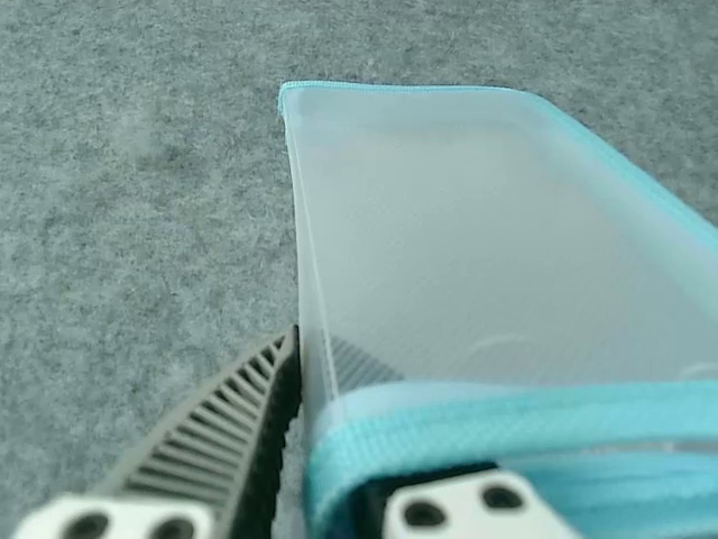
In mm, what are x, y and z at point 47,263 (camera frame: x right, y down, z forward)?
(-128, -5, 210)

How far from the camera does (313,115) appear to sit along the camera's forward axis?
0.23 meters

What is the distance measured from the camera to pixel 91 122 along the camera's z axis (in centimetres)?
23.8

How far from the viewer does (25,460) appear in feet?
0.59

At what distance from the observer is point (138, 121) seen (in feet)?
0.78

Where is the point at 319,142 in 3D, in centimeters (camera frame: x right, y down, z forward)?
(-1.7, -5.8, 22.1)

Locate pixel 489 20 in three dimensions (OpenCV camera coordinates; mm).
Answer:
(68, -130, 260)

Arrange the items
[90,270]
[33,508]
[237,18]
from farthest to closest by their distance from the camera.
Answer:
[237,18] → [90,270] → [33,508]

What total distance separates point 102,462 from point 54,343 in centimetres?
5.1

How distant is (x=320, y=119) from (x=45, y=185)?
4.92 inches

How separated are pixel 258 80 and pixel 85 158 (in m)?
0.09

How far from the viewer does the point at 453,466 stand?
0.270ft

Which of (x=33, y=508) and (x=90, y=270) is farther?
(x=90, y=270)

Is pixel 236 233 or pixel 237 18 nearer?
pixel 236 233

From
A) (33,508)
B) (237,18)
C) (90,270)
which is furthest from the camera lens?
(237,18)

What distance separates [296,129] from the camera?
231mm

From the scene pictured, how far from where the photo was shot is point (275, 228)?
21.5cm

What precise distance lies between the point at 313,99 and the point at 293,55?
0.03 metres

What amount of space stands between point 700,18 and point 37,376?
1.142ft

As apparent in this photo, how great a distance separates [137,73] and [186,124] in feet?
0.14

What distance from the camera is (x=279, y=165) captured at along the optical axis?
226 mm

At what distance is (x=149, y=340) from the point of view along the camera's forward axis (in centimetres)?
19.7
